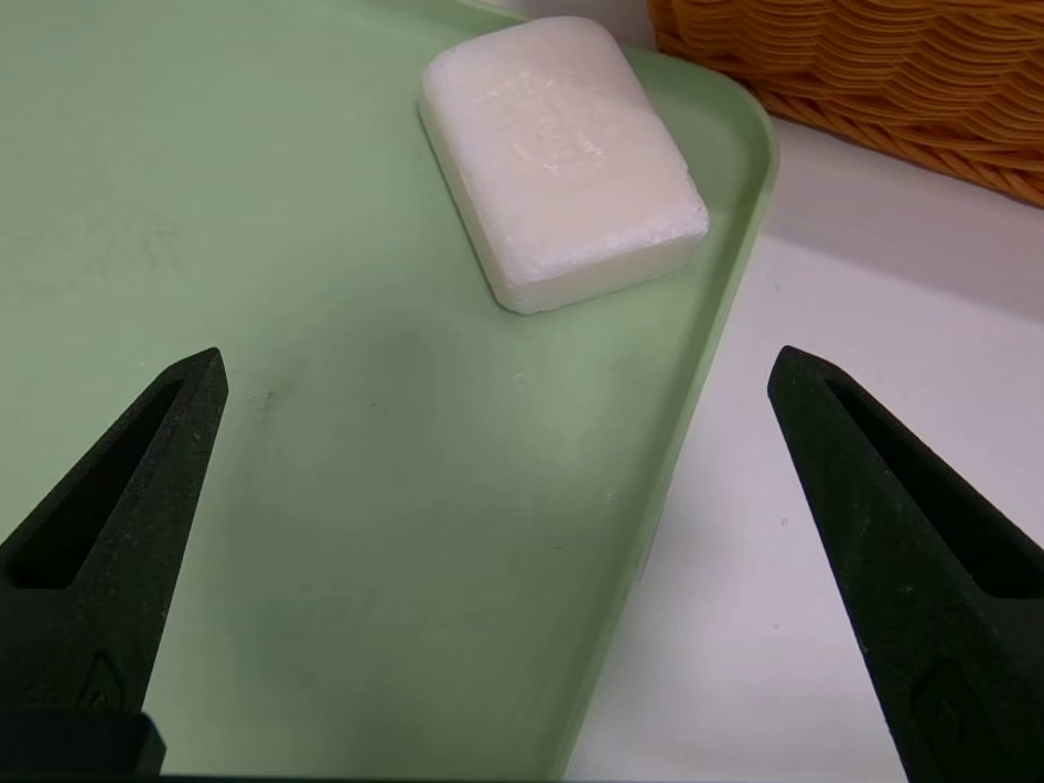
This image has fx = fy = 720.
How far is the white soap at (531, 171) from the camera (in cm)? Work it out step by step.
Physical size ≈ 6.0 cm
Edges: (456, 202), (659, 119)
Size in the image = √((659 - 456)² + (202 - 119)²) = 219 px
Depth = focal length · physical size / size in the image = 720 · 6.0 / 219 = 19.7 cm
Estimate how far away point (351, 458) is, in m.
0.198
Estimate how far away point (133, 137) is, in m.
0.243
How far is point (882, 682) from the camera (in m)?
0.085
